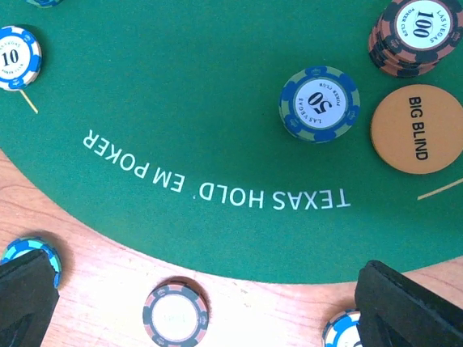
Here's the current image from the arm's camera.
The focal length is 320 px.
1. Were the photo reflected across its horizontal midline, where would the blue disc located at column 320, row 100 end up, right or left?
Right.
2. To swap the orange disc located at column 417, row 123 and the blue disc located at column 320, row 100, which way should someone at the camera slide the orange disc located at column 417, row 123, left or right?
Left.
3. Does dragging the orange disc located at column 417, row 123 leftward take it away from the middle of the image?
No.
